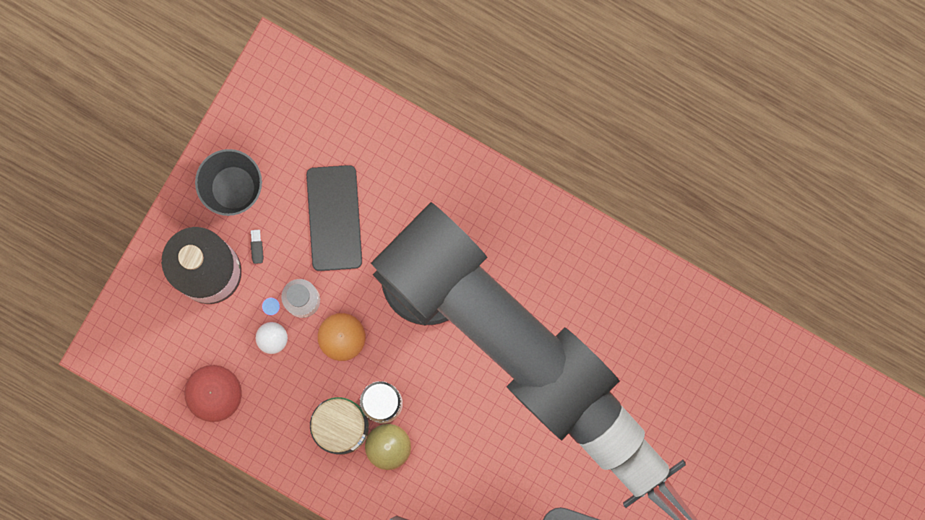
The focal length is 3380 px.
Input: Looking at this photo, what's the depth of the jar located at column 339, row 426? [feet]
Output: 14.6 feet
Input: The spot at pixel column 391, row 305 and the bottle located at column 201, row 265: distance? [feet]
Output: 1.2 feet
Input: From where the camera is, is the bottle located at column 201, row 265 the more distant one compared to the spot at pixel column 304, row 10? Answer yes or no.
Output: no
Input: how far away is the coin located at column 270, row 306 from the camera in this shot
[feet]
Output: 15.0 feet
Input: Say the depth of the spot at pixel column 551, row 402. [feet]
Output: 13.5 feet
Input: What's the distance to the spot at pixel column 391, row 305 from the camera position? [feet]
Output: 14.9 feet
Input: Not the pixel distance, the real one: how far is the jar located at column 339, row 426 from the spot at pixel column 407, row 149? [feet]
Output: 1.3 feet
